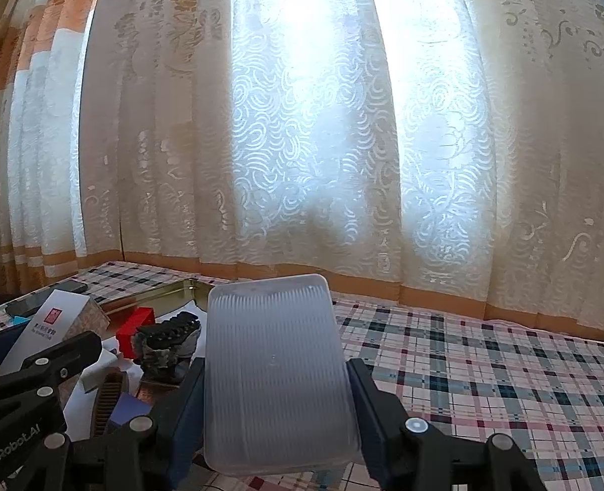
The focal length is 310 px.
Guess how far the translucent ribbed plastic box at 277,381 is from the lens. Roughly 9.7 centimetres.
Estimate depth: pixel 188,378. Pixel 188,378 sits about 9.1 centimetres away.
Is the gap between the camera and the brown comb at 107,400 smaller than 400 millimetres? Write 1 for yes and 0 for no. 1
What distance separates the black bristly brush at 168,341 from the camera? Close to 21.4 centimetres.
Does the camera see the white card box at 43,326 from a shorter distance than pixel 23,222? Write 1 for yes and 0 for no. 1
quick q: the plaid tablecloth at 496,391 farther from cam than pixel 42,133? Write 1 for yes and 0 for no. 0
